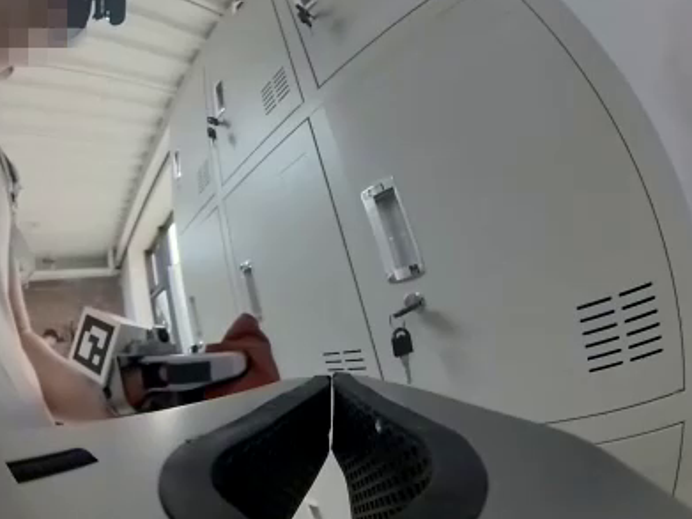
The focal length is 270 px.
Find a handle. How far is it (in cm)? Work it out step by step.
Position in the image: (388, 232)
Opposite edges: (376, 183), (408, 279)
Apparent span = sqrt((408 - 376)^2 + (279 - 183)^2) = 101 px
Actual span ≈ 10.8 cm
Depth = focal length * actual span / apparent span = 270 * 10.8 / 101 = 28.9 cm
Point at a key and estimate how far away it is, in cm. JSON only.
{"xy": [402, 330], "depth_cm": 23.9}
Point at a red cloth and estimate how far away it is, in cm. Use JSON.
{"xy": [252, 346], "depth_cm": 25.1}
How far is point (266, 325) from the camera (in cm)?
42.3
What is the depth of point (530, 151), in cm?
18.5
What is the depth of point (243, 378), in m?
0.229
